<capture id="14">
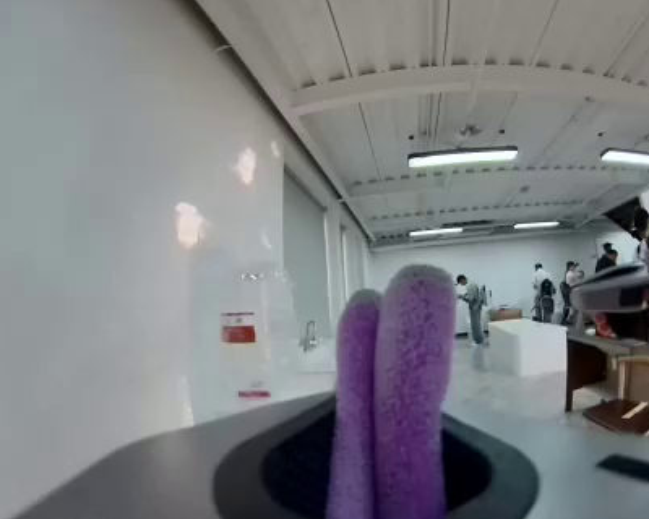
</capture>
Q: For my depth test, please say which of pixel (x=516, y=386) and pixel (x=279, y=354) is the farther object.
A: pixel (x=516, y=386)
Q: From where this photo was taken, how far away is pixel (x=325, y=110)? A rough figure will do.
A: 2.0 m
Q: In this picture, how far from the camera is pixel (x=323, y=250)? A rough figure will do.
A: 3.3 m
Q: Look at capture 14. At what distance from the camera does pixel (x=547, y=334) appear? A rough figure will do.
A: 2.1 m
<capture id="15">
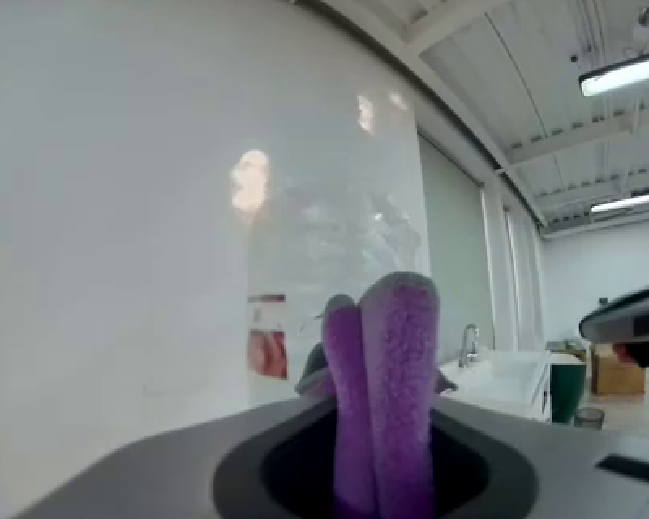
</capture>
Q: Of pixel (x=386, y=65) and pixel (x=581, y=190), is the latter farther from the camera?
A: yep
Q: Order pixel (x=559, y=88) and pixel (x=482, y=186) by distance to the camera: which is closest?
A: pixel (x=559, y=88)
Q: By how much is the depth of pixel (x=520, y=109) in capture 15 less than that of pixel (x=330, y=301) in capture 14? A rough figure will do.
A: 1.7 m
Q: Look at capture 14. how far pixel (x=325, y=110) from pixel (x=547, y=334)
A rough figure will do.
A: 3.5 m
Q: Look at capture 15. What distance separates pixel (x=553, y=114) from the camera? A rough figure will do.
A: 1.4 m
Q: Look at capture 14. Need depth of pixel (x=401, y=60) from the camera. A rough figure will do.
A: 1.4 m
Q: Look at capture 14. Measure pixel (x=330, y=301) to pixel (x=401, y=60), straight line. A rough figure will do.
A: 2.7 m
